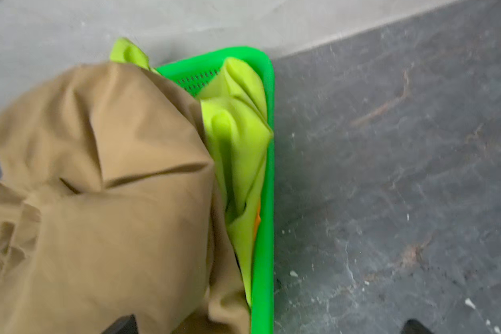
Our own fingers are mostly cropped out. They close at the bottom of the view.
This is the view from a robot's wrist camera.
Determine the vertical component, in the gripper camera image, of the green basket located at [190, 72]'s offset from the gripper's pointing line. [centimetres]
Up 4.2 cm.

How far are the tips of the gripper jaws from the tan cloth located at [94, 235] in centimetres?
10.6 cm.

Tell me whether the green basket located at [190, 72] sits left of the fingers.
Yes.

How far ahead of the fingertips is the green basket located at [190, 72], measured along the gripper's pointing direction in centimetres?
31.9 cm.

